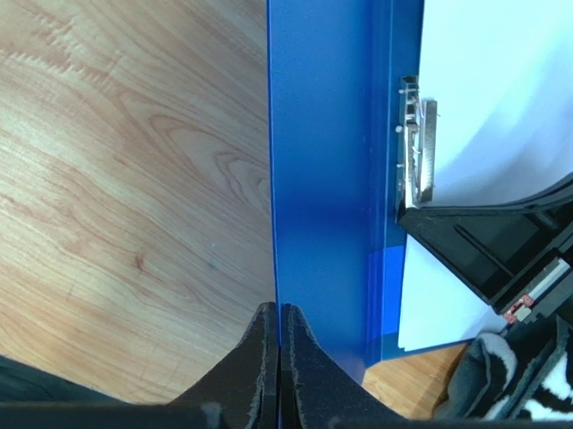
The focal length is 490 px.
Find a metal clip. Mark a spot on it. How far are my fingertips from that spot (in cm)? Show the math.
Where the fingertips would meet: pixel (280, 317), depth ≈ 14.9 cm
Metal clip: pixel (417, 110), depth ≈ 31.9 cm
Ahead = object depth - fingertip depth = 31.9 - 14.9 = 17.0 cm
Right of the fingertips ≈ 8.9 cm
Down from the fingertips ≈ -11.4 cm
Distance = √(ahead² + right² + down²) = √(17.0² + 8.9² + (-11.4)²) = 22.3 cm
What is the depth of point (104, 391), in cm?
31.5
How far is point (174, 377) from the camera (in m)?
0.33
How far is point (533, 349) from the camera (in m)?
0.40
